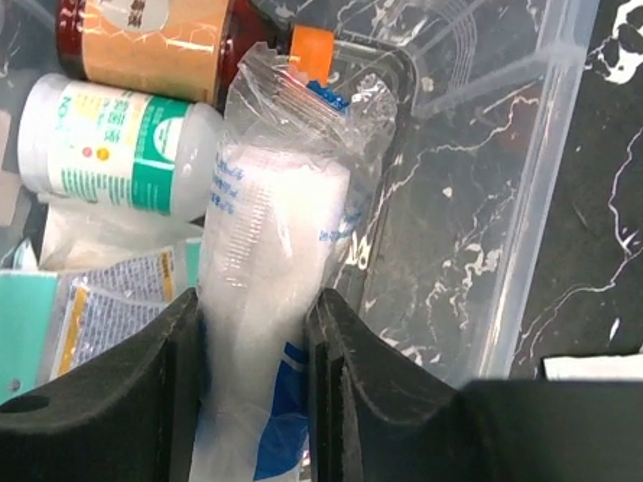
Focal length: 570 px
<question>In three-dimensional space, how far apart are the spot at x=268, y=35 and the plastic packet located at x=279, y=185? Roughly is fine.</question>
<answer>approximately 11 centimetres</answer>
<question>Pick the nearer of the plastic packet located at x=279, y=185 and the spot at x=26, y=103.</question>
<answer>the plastic packet located at x=279, y=185</answer>
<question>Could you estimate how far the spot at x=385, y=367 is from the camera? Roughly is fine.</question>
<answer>approximately 9 centimetres</answer>
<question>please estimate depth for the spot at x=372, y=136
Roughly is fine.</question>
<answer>approximately 14 centimetres</answer>
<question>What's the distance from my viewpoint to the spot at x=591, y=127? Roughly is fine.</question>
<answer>approximately 27 centimetres</answer>
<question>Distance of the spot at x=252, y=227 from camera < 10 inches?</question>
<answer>yes</answer>
